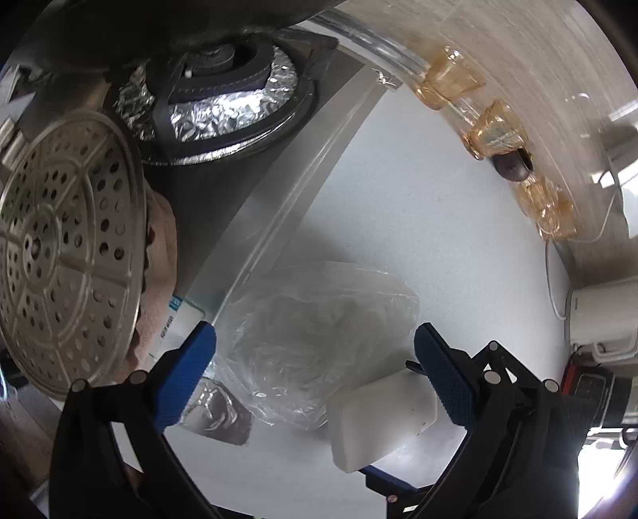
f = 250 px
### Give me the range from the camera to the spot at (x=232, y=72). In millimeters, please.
161

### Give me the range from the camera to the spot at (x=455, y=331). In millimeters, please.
224

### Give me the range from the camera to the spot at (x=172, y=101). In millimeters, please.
148

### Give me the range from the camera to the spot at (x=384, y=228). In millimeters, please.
218

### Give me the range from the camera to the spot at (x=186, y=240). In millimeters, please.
165

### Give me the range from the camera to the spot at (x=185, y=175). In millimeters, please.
171

